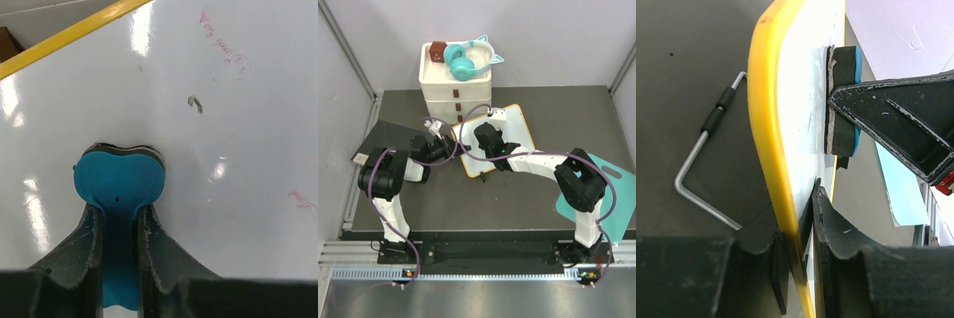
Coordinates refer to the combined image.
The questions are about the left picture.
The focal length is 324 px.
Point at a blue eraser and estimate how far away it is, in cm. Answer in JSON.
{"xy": [117, 180], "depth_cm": 12.6}
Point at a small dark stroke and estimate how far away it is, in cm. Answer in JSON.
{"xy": [196, 103], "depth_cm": 15.1}
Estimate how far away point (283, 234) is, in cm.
16.9
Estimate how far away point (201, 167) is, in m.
0.157
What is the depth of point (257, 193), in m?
0.163
